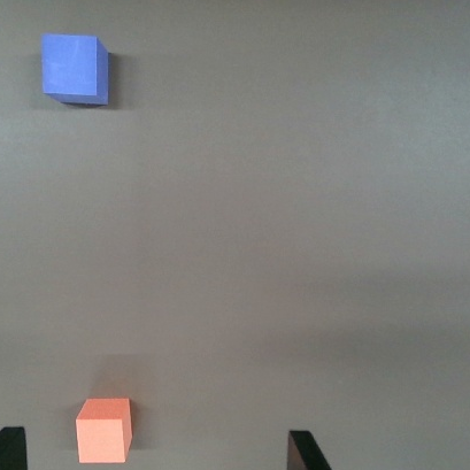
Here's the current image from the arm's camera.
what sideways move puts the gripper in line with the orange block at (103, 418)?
3.8 in left to line up with the orange block at (103, 418).
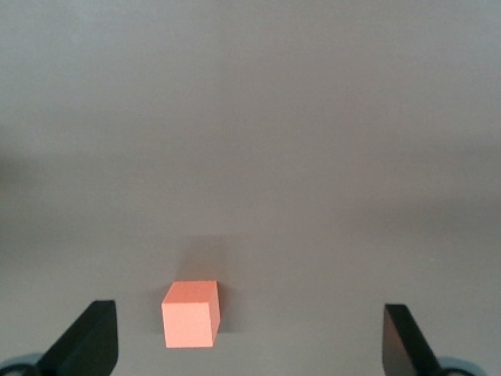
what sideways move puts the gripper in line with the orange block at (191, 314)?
4.0 in left to line up with the orange block at (191, 314).
